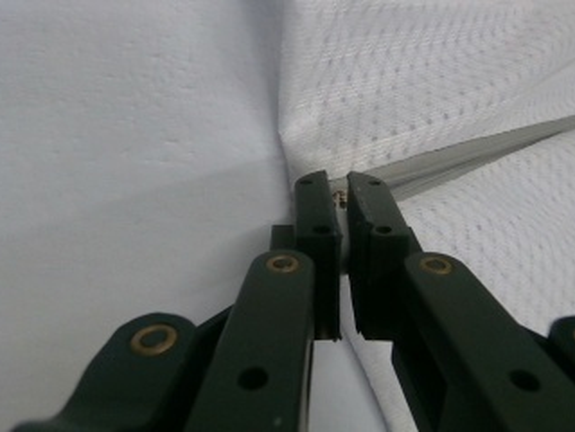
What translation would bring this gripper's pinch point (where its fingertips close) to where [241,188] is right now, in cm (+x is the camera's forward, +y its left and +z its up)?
(0.9, 3.0, 1.0)

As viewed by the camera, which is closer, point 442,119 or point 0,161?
point 0,161

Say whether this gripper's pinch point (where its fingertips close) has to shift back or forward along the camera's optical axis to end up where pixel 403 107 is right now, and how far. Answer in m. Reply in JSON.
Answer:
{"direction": "forward", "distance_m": 0.041}

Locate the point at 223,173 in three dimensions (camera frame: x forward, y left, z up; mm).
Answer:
(118, 19, 13)

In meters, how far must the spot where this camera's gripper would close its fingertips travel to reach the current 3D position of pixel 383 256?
0.03

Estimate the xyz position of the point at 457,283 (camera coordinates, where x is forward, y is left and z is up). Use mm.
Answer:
(68, -31, -12)

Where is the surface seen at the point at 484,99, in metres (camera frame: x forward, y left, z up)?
(0.172, -0.090, 0.053)

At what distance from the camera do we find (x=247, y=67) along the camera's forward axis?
0.13 metres

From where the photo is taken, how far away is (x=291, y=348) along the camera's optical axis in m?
0.06

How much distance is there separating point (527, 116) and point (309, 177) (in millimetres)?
138

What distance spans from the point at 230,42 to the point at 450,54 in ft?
0.33

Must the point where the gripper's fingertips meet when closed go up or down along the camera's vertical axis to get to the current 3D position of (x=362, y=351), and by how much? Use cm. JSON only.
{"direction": "down", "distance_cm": 4.2}

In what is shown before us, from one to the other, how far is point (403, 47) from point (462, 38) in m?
0.04

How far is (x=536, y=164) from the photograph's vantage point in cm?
17.8

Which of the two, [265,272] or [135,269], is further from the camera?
[135,269]

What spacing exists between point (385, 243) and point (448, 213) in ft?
0.27

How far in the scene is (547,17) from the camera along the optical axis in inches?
8.02

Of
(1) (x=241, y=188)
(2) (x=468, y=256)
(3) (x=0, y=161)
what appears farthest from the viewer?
(2) (x=468, y=256)

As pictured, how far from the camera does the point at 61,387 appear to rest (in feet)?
0.32

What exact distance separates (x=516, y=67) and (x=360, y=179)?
13.7 centimetres

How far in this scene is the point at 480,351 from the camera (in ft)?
0.17

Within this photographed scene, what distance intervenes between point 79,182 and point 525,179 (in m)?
0.18

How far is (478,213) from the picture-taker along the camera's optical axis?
15.8 cm

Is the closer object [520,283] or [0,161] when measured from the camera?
[0,161]

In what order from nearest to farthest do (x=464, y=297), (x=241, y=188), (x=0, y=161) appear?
(x=464, y=297) < (x=0, y=161) < (x=241, y=188)

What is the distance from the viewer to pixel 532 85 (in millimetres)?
191

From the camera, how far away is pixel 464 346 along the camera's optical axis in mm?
55
